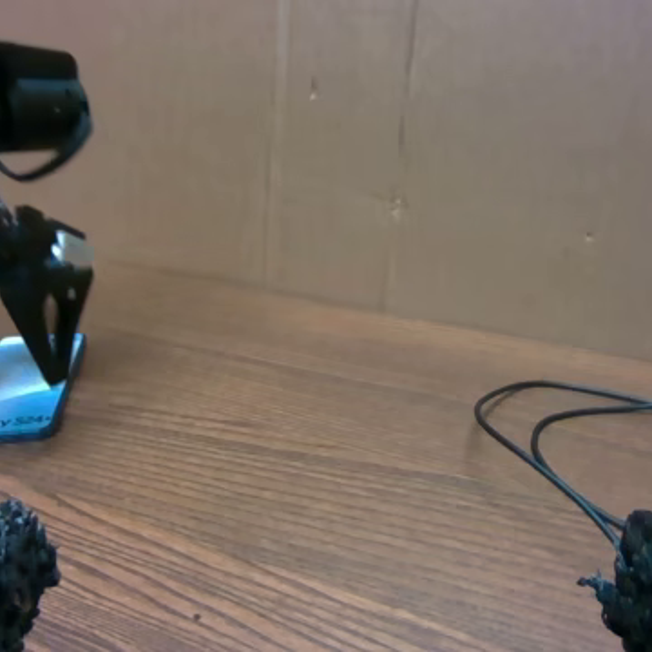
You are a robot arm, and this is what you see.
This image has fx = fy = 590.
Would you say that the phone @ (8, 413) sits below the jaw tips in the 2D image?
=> No.
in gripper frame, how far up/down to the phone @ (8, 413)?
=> Go 0.167 m down.
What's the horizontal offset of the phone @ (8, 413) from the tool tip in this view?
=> 0.241 m left, more or less.
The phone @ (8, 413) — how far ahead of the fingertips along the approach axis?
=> It's 0.288 m.
